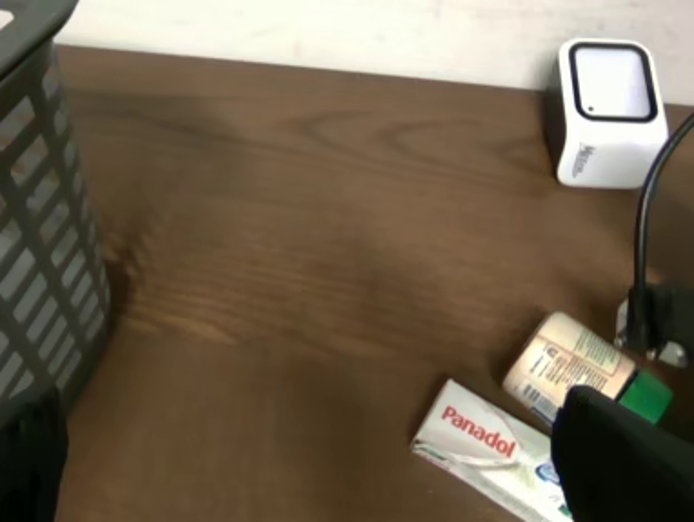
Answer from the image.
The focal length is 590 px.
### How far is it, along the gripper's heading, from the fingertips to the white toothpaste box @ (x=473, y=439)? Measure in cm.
19.9

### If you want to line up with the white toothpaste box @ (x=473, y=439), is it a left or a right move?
right

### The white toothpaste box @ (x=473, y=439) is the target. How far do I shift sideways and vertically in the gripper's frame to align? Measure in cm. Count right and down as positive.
10.6, 22.1

